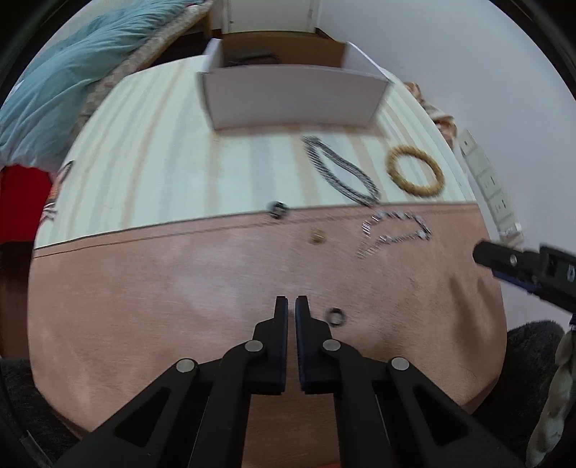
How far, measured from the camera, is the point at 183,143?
0.189 metres

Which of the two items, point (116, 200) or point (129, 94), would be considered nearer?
point (116, 200)

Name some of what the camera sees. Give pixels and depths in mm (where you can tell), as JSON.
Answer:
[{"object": "black ring", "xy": [335, 317]}, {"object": "gold beaded bracelet", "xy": [413, 175]}, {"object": "small dark ring", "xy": [278, 210]}, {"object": "silver chain", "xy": [396, 230]}, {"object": "white open box", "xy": [291, 100], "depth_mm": 179}, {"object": "dark chain bracelet", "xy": [340, 171]}]

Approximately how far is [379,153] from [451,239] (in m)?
0.118

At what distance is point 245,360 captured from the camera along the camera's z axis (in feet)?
0.220

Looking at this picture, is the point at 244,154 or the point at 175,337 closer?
the point at 175,337

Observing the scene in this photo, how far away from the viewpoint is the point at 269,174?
0.182 meters

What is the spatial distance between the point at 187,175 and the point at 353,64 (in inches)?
9.64

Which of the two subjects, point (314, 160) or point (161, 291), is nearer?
point (161, 291)

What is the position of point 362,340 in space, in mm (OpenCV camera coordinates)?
(52, 68, 141)

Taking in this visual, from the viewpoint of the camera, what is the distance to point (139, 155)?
0.181 metres

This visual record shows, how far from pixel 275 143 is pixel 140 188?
0.449ft

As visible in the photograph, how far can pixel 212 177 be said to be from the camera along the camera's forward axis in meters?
0.176

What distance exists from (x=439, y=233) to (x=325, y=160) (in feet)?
0.435

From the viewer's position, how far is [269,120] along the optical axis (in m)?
0.200

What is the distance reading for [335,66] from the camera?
0.231 meters

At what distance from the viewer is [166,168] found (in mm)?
177

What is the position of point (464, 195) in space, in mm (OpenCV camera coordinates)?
(218, -61, 206)
